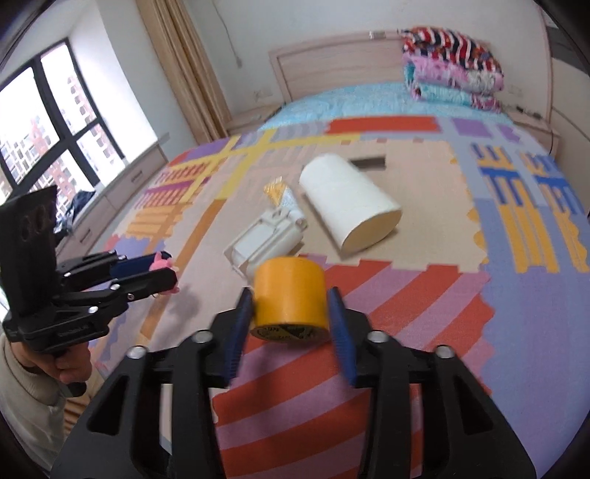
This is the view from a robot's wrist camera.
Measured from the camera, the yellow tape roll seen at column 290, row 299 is 0.114 metres away.
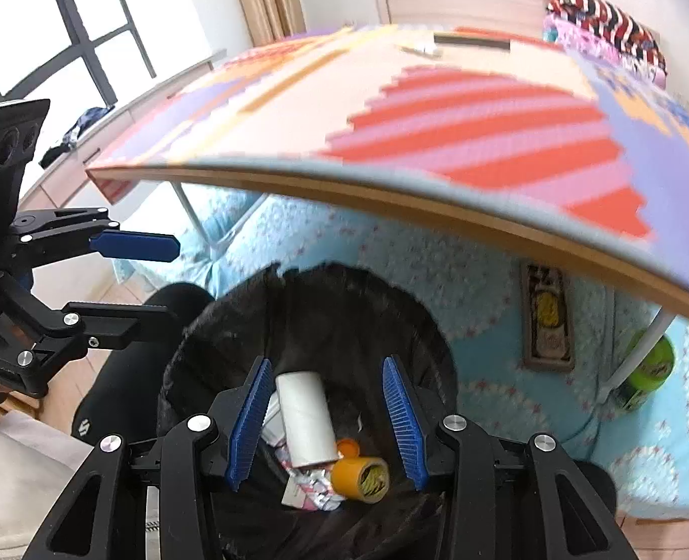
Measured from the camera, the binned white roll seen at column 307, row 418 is 0.304 metres away.
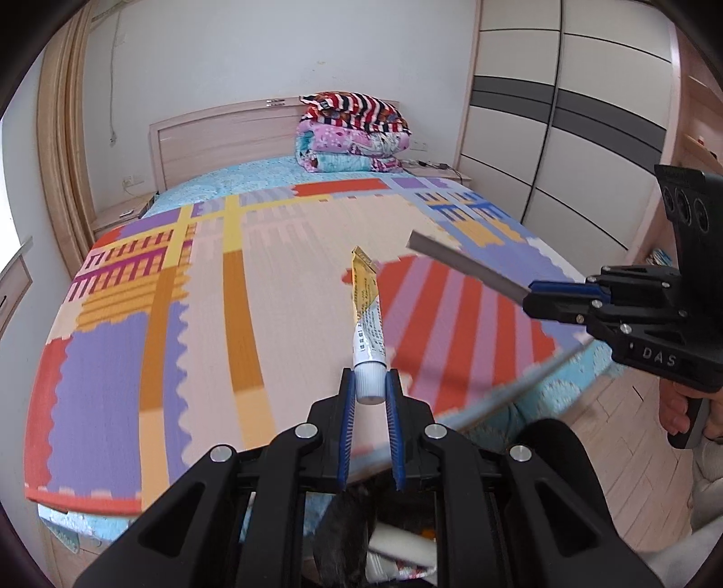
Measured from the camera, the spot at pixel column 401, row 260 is 0.324 metres away.
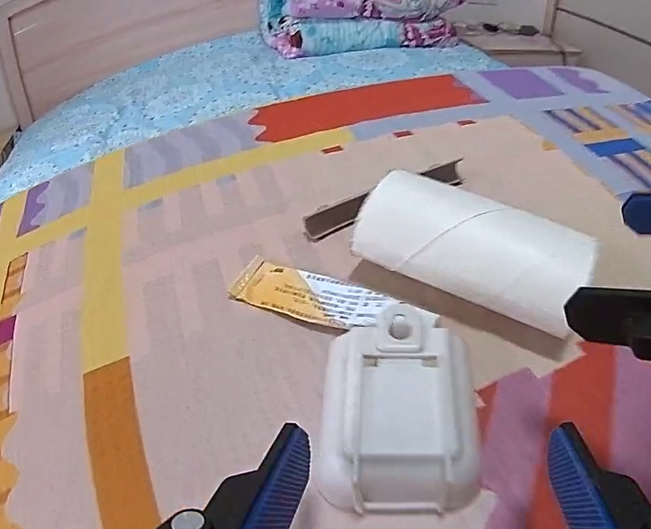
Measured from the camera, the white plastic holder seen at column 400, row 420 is 0.132 metres away.
